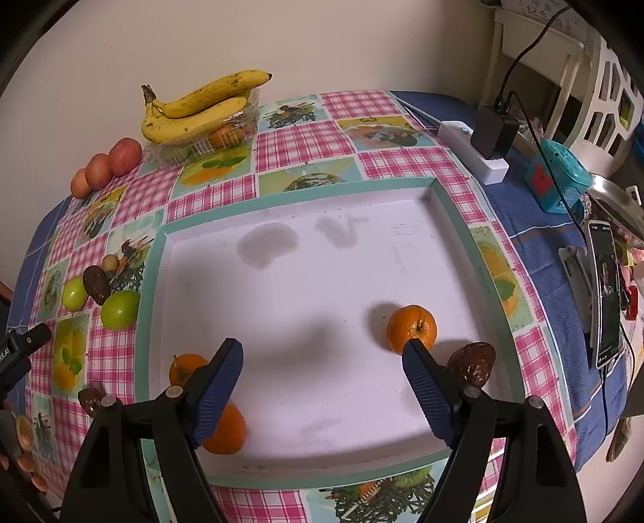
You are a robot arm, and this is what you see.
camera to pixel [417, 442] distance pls 14.0 centimetres
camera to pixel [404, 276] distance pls 20.2 centimetres
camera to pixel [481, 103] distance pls 38.3 centimetres
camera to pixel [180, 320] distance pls 19.9 centimetres
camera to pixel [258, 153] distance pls 29.6 centimetres
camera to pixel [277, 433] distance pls 15.2 centimetres
